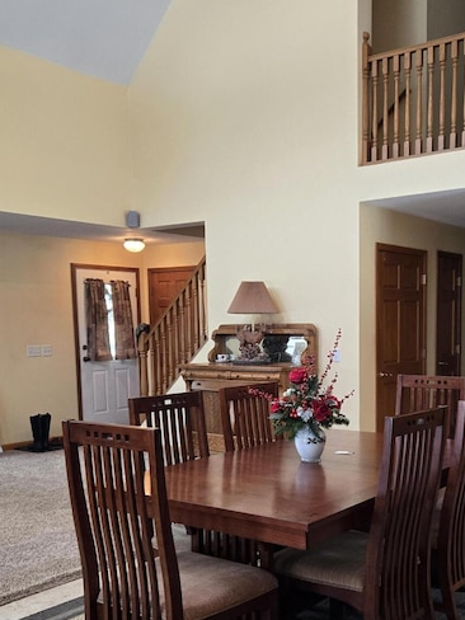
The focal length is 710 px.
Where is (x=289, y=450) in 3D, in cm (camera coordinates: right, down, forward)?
(29, 71, 354)

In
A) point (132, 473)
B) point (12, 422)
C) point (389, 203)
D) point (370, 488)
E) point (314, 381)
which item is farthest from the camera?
point (12, 422)

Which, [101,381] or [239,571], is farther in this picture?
[101,381]

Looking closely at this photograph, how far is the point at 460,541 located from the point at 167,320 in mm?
5208

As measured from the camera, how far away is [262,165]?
6.70 metres

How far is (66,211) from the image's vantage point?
7231 millimetres

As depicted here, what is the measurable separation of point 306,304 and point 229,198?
1382 millimetres

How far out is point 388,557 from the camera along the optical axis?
2.52 meters

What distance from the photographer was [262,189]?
668cm

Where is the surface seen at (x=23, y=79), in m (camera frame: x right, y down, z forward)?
(-1.86, -2.04, 6.88)

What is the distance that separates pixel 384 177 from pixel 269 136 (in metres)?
1.33

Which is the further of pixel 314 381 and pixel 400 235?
pixel 400 235

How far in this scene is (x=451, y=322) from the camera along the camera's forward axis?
7.32m

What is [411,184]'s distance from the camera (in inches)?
221

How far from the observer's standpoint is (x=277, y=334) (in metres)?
6.43

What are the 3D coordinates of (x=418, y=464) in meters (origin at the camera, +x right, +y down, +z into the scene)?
(0.70, 0.58, 2.57)

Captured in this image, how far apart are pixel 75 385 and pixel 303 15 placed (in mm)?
4924

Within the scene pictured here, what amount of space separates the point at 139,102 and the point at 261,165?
1776mm

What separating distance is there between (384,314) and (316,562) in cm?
379

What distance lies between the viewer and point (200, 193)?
7.22m

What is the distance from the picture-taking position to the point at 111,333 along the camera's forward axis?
9246 millimetres

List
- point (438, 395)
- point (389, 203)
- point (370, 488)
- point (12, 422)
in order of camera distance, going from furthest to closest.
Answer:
point (12, 422) > point (389, 203) > point (438, 395) > point (370, 488)
